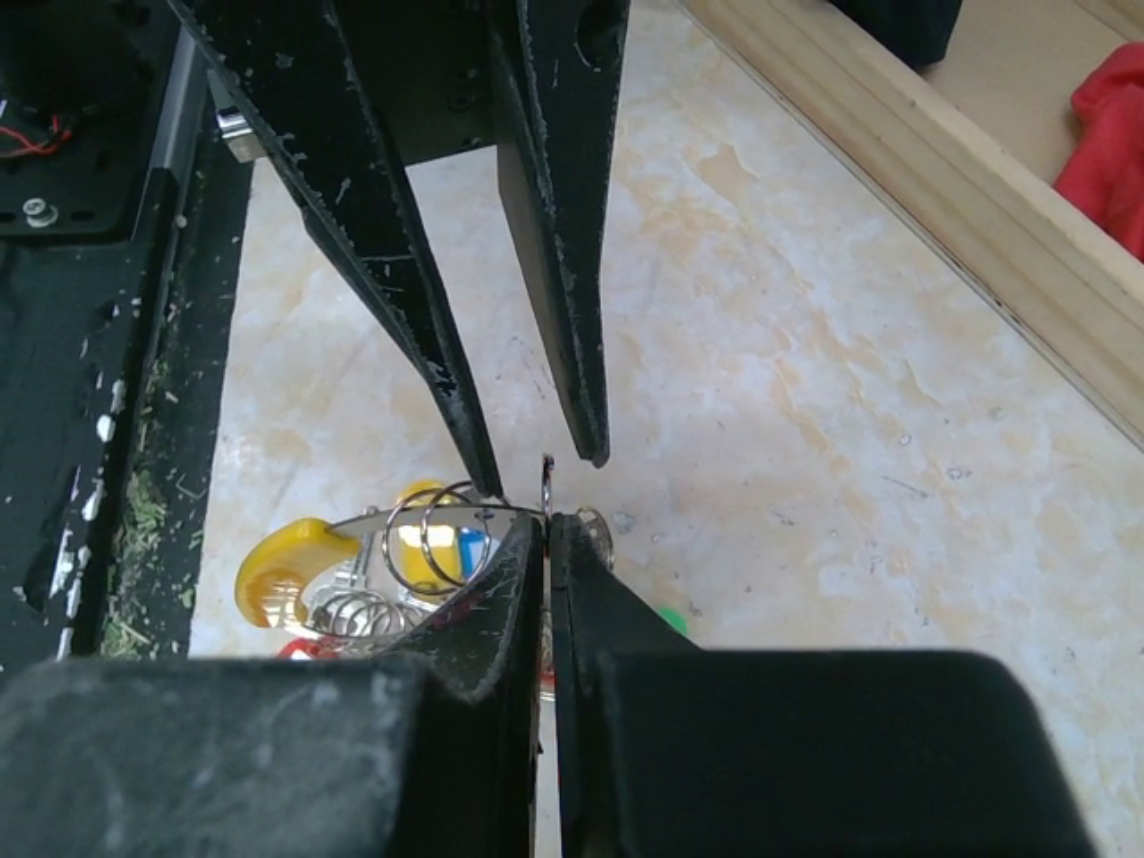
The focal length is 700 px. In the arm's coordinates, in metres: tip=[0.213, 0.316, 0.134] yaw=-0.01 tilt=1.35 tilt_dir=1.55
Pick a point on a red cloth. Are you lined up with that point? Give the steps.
Red cloth: pixel (1101, 177)
Spot straight below the gripper: (536, 642)
Offset right in the picture ≈ 0.268 m
Offset up in the picture ≈ 0.214 m
Picture right, in the arm's axes = (cos(yaw), sin(yaw)) = (cos(-0.01), sin(-0.01)) = (1.000, -0.010)
Picture up, in the arm's axes = (-sin(yaw), cos(yaw)) = (0.010, 1.000)
Move = offset right × picture right + offset up × picture up = 0.268 × (1.000, -0.010) + 0.214 × (0.010, 1.000) = (0.270, 0.211) m
Goal = tip + move = (0.213, 0.316) + (0.270, 0.211) = (0.483, 0.527) m
Length of the move = √(0.270² + 0.211²) = 0.343 m
Lined up (within 0.02 m)? 0.343 ≥ 0.02, so no
